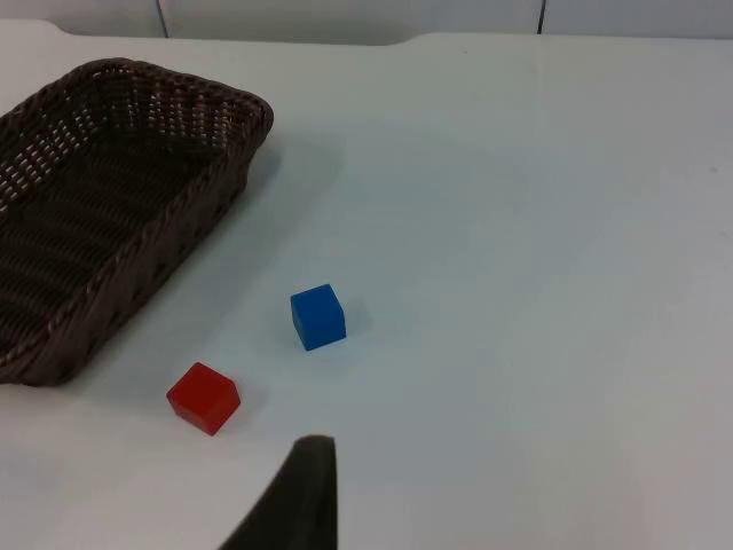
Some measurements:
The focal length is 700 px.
Give your best guess for how wide the small blue cube at (317, 317) is. Answer: 4 centimeters
Where along the depth axis is the small blue cube at (317, 317), counting from the camera? Answer: 46 centimeters
How far away from the viewer does the small red cube at (204, 397) sit? Answer: 42 centimeters
